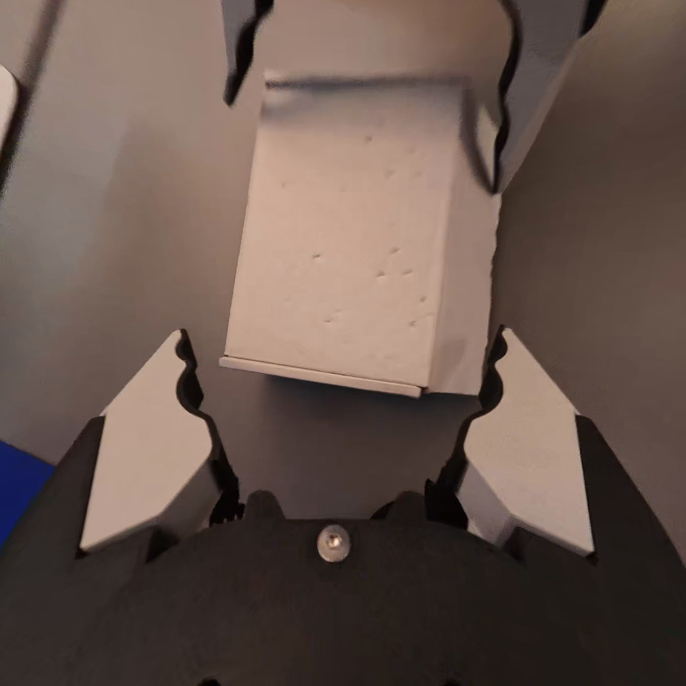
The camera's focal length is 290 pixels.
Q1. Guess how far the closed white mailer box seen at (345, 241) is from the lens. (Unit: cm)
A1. 14.3

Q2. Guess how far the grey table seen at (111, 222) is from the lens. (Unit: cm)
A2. 22.7

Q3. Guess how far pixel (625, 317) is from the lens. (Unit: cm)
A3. 17.1

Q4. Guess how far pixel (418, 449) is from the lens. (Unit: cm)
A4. 18.6

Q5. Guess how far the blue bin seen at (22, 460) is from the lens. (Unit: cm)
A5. 21.9

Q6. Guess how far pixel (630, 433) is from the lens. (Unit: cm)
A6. 16.8

